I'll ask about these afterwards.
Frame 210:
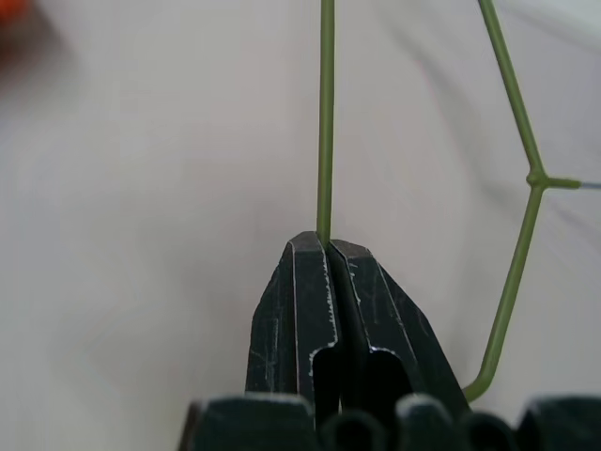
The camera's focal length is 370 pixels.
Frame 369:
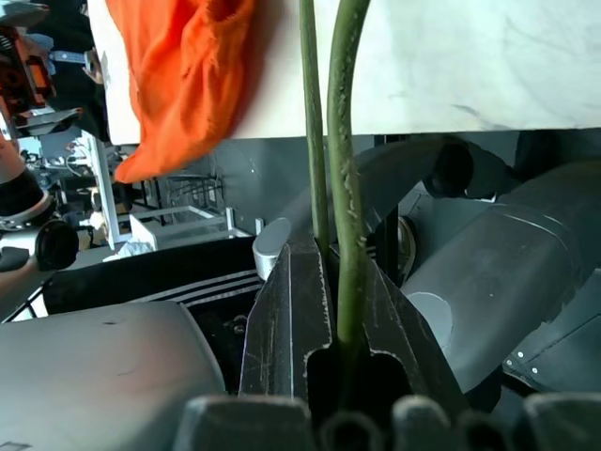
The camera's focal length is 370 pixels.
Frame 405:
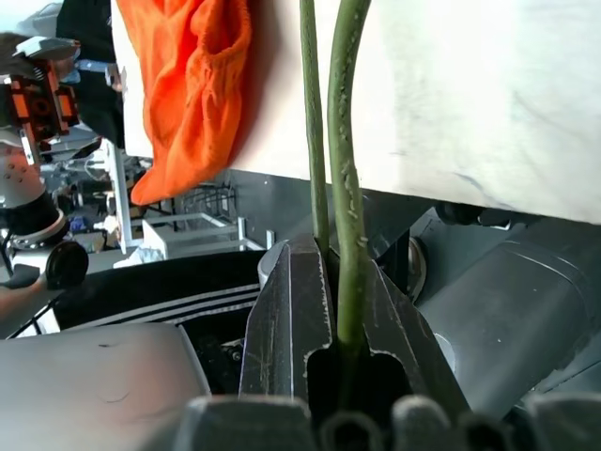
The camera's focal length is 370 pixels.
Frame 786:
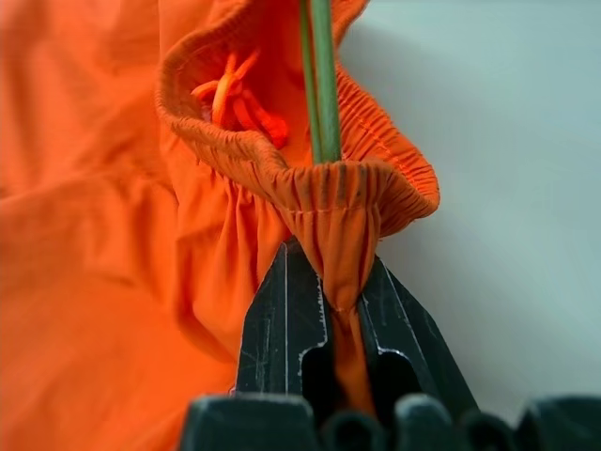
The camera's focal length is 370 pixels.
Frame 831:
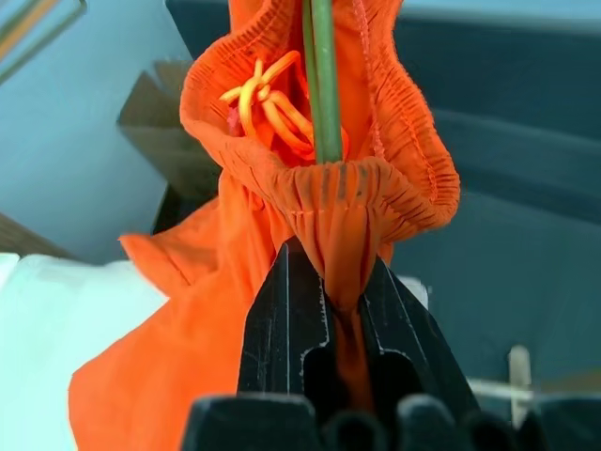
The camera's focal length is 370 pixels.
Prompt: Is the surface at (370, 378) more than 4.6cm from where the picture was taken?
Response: Yes

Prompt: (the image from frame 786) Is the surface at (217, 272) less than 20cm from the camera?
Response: Yes

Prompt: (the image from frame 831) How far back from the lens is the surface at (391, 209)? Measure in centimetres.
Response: 7.0cm

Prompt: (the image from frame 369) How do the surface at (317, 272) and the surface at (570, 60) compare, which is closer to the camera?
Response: The surface at (317, 272)

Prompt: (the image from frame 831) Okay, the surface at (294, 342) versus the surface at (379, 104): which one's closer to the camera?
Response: The surface at (294, 342)

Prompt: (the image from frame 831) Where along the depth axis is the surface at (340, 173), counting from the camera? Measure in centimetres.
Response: 6.2cm

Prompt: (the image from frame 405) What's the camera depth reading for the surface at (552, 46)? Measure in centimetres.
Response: 10.0cm

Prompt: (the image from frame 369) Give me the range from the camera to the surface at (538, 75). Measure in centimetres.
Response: 11.1cm

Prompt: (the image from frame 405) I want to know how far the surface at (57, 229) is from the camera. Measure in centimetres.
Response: 43.6cm

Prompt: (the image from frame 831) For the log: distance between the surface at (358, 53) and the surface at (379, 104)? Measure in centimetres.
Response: 1.8cm

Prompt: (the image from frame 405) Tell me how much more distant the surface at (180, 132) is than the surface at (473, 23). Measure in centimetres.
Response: 17.2cm

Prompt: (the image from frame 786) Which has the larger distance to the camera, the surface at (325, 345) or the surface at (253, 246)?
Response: The surface at (253, 246)

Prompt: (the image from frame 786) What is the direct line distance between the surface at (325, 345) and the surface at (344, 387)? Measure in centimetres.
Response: 1.0cm

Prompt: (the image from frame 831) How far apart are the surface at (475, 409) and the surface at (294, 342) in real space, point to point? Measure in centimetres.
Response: 3.0cm

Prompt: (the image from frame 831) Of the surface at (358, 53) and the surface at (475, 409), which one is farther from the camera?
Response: The surface at (358, 53)

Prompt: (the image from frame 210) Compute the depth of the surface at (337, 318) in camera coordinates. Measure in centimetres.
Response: 6.4cm

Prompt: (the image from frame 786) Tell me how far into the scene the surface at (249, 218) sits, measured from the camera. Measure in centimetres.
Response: 10.7cm

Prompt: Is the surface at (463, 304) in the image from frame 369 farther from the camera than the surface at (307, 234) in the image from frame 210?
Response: Yes

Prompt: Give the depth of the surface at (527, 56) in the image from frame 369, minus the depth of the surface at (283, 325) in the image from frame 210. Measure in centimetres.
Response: 4.9cm

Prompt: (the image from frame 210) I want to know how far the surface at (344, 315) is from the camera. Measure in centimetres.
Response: 6.7cm

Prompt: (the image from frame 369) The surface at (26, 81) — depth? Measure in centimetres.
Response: 32.2cm

